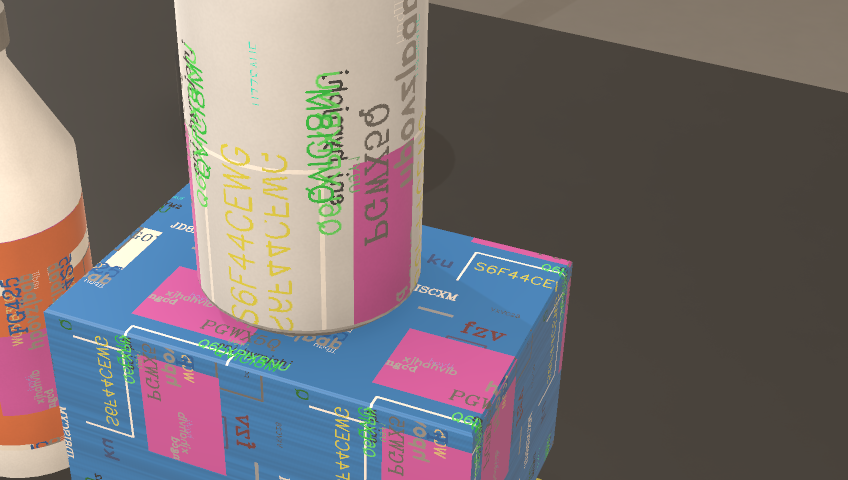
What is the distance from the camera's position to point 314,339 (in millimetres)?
362

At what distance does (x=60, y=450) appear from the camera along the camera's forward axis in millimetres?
530

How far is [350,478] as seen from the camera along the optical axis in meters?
0.356

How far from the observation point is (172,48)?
2.885 ft

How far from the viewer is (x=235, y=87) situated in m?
0.319

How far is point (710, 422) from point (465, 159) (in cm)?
25.2

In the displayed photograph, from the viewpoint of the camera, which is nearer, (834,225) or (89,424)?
(89,424)

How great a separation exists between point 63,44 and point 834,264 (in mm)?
524

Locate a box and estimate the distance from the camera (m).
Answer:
(309, 395), 0.346 m

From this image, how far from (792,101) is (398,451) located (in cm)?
57.0

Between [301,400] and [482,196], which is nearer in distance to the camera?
[301,400]

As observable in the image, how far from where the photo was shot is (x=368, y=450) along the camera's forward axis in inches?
13.68

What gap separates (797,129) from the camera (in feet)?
2.638

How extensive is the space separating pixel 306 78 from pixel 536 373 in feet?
0.405

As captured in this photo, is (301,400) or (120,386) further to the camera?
(120,386)

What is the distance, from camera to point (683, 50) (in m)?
2.390

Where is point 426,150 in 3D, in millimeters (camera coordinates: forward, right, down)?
(769, 1, -53)

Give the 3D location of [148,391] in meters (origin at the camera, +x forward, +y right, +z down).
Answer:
(0.370, -0.079, 0.043)
